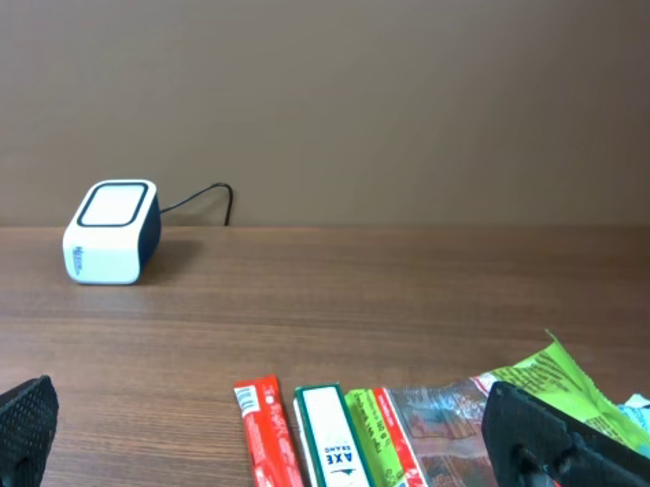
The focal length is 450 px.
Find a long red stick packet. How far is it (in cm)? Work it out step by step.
Pixel: (257, 393)
Opposite edges: (248, 439), (288, 430)
Size in pixels = sqrt((288 - 248)**2 + (439 - 430)**2) = 41 px
True size ~ 2.8 cm
Distance from the camera = focal length * true size / size in pixels = 450 * 2.8 / 41 = 30.7 cm
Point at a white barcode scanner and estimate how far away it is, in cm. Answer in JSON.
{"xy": [114, 228], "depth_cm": 49.7}
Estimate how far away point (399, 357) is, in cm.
37.7
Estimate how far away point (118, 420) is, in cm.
32.9
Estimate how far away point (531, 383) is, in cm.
29.1
